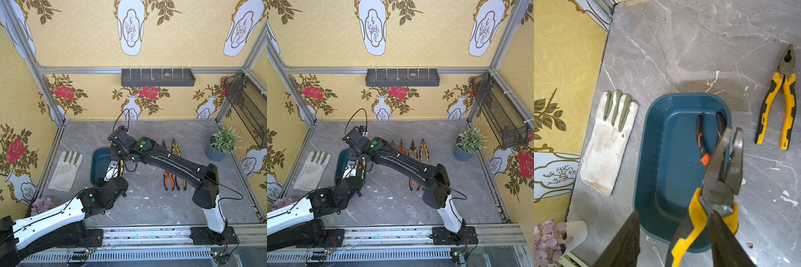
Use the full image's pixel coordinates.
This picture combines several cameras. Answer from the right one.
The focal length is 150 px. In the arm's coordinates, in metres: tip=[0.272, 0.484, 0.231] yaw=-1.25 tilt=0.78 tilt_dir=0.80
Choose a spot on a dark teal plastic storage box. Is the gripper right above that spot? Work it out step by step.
Dark teal plastic storage box: at (649, 161)
Spot straight below the gripper: (718, 186)
Offset right in the picture ≈ -0.132 m
Offset up in the picture ≈ 0.042 m
Picture right, in the arm's axes = (cos(yaw), sin(yaw)) = (cos(-1.25), sin(-1.25)) = (0.315, -0.949)
Picture up, in the arm's axes = (-sin(yaw), cos(yaw)) = (0.949, 0.315)
Move = offset right × picture right + offset up × picture up = -0.132 × (0.315, -0.949) + 0.042 × (0.949, 0.315) = (-0.002, 0.138) m
New position = tip + move = (0.272, 0.484) + (-0.002, 0.138) = (0.270, 0.622) m
Length of the move = √((-0.002)² + 0.138²) = 0.138 m
Lined up (within 0.02 m)? 0.138 ≥ 0.02, so no
